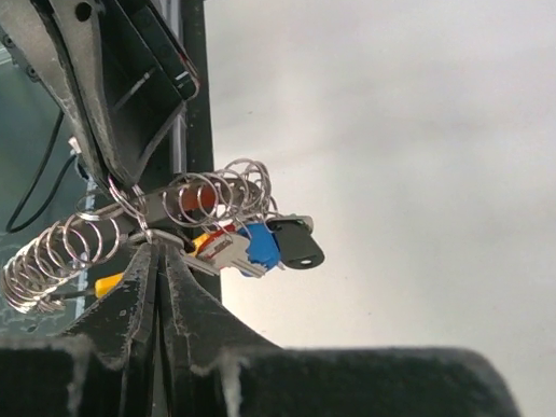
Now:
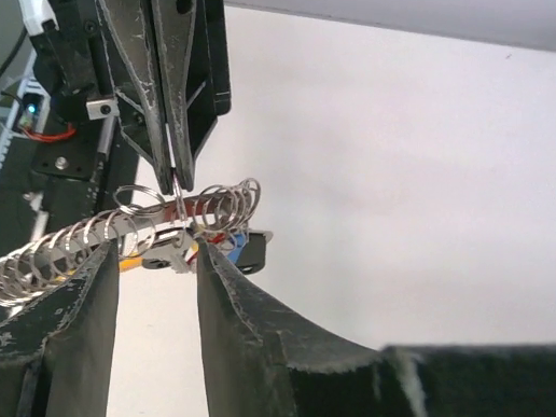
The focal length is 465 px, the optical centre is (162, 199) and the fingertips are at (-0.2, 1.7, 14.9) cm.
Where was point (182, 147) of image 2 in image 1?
[108, 145]
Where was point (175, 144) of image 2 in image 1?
[101, 146]
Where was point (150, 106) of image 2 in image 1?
[74, 119]
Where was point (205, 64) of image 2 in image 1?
[147, 55]
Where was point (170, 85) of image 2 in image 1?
[85, 91]
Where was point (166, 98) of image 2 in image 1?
[86, 105]
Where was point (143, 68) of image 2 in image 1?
[62, 86]
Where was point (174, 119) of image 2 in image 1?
[95, 122]
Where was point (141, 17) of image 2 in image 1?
[50, 42]
